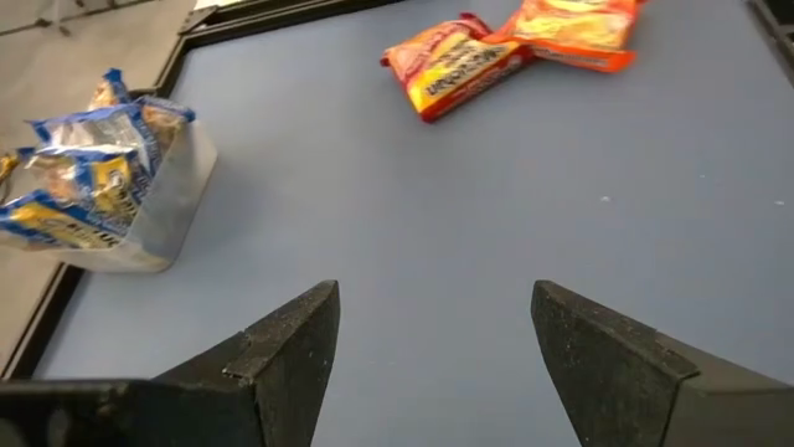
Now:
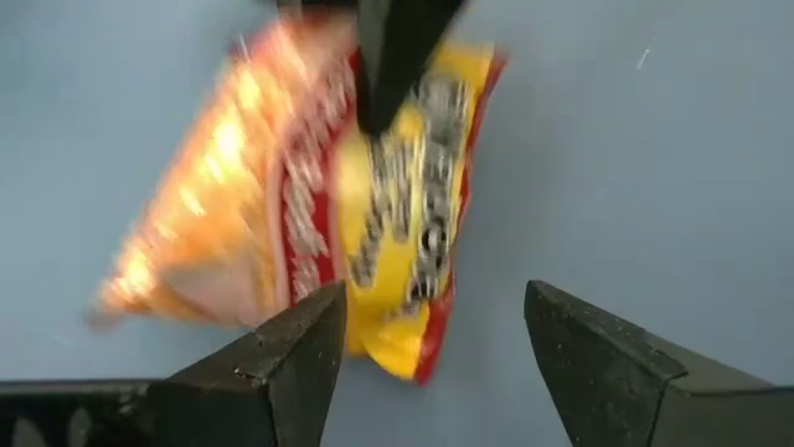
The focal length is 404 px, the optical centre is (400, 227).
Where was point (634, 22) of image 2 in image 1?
[600, 182]
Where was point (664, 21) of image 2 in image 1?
[618, 178]
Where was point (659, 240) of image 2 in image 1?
[628, 313]
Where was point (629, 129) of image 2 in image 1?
[603, 249]
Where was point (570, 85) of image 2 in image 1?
[565, 227]
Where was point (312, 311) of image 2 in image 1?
on the gripper
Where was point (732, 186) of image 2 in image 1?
[670, 275]
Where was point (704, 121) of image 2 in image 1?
[649, 237]
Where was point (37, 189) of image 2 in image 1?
hidden
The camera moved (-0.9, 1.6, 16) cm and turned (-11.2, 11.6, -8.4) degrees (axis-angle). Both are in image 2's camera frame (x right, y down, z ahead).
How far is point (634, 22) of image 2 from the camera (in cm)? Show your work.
Same point in image 1: (600, 182)
Lens distortion: small
Corrected for the turn = (600, 182) rotated by (11.2, -11.6, 8.4) degrees = (521, 129)
Disparity in x = 521 - 634 = -113 px
Pixels from centre = 521 - 400 = 121 px
Depth = (focal length * move right - pixels from centre * move ahead) / disparity = (404 * (-0.9) - 121 * 16) / (-113) = (-363.6 - 1936) / (-113) = -2299.6 / (-113) = 20.4 cm
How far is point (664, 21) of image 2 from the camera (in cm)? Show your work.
Same point in image 1: (618, 178)
Lens distortion: small
Corrected for the turn = (618, 178) rotated by (11.2, -11.6, 8.4) degrees = (537, 128)
Disparity in x = 537 - 664 = -127 px
Pixels from centre = 537 - 400 = 137 px
Depth = (focal length * move right - pixels from centre * move ahead) / disparity = (404 * (-0.9) - 137 * 16) / (-127) = (-363.6 - 2192) / (-127) = -2555.6 / (-127) = 20.1 cm
